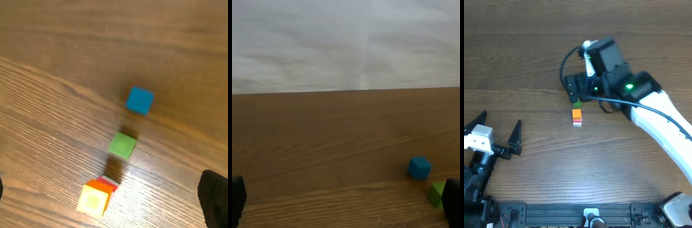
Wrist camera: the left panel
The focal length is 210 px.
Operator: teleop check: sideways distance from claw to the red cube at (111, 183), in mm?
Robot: 13 mm right
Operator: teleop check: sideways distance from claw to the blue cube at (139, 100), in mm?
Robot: 47 mm right
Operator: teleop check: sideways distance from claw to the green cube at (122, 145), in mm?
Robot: 26 mm right
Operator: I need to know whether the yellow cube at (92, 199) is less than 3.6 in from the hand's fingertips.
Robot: nope
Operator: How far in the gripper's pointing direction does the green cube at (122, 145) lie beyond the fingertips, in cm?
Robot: about 13.2 cm
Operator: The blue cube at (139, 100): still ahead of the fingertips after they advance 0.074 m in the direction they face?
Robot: yep
